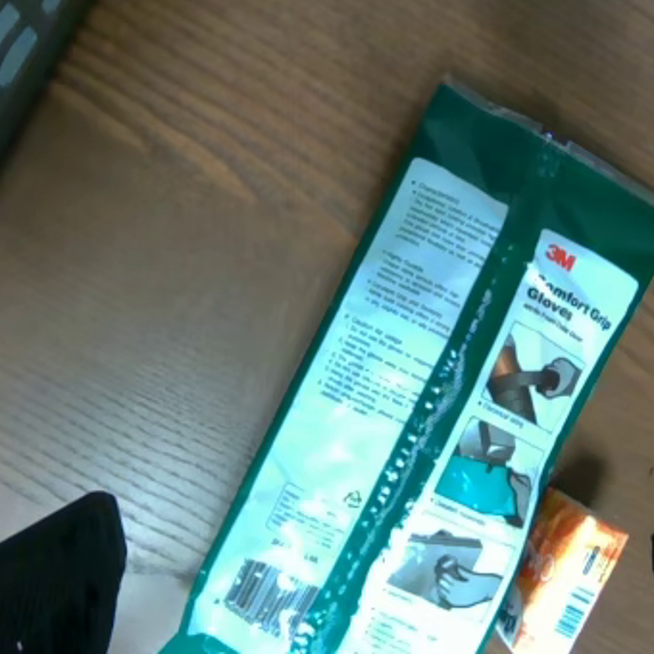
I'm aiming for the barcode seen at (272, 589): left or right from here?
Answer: left
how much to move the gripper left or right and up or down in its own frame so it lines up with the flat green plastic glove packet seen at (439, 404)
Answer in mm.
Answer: 25 mm to the right; 90 mm down
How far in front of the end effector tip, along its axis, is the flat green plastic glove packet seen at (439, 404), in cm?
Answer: approx. 16.2 cm
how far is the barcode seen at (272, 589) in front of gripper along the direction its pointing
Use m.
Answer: approx. 0.125 m
